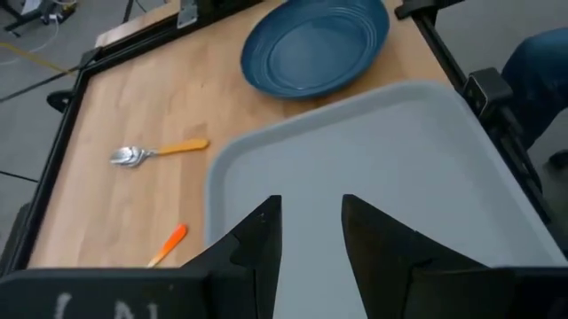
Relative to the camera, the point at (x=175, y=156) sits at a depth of 19.4in.
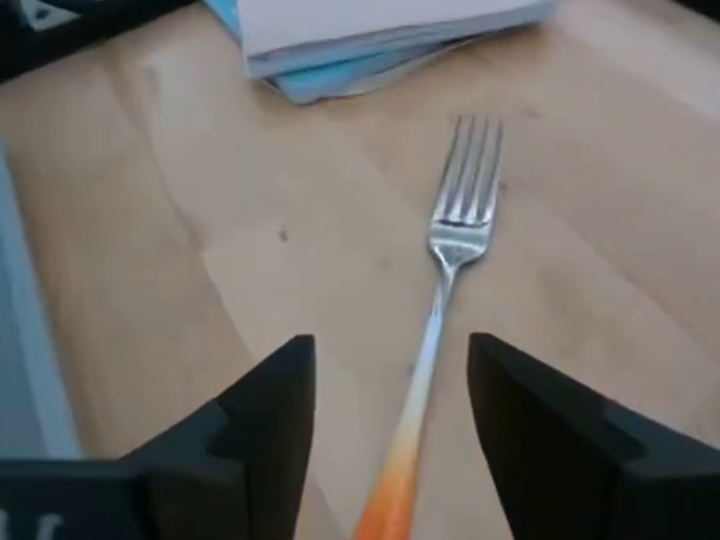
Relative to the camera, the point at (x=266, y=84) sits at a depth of 11.5in.
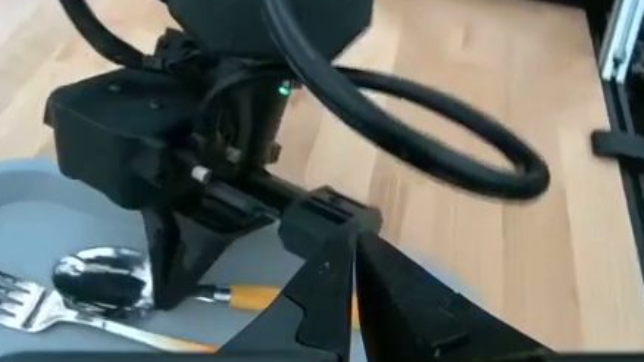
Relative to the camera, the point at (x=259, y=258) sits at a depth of 11.5in.
